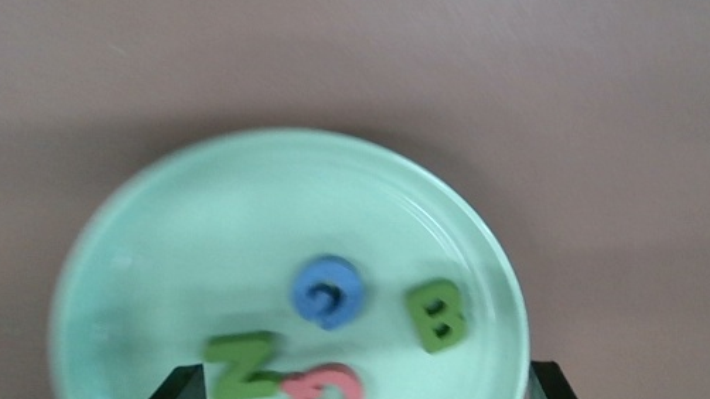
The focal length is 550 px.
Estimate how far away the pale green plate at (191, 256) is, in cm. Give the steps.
True size ≈ 19.4 cm
Edge pixels: (53, 320), (525, 320)
Size in the image = 525 − 53 = 472 px
Depth = focal length × true size ÷ size in the image = 550 × 19.4 ÷ 472 = 22.6 cm
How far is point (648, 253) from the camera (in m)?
0.255
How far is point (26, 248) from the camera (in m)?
0.243
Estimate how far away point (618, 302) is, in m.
0.259
